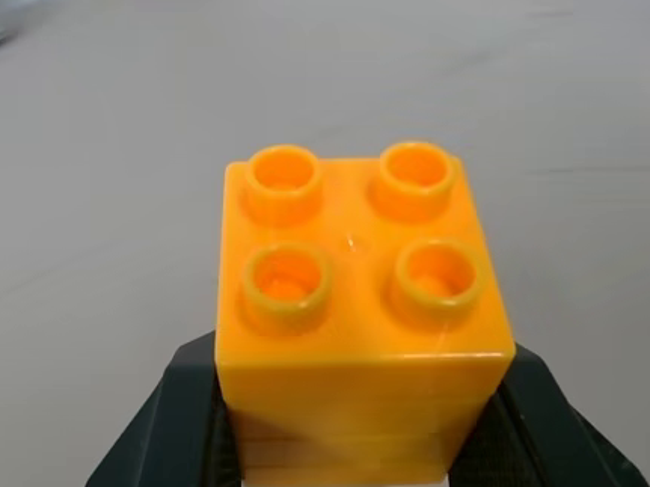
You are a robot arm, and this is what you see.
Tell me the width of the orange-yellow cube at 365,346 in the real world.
3.3cm
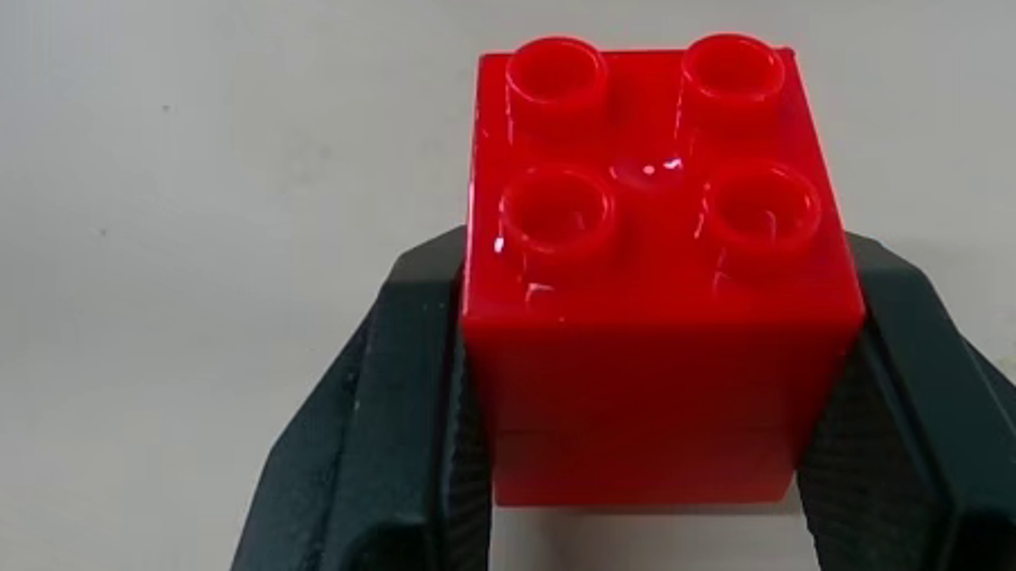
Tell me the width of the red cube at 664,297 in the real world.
3.0cm
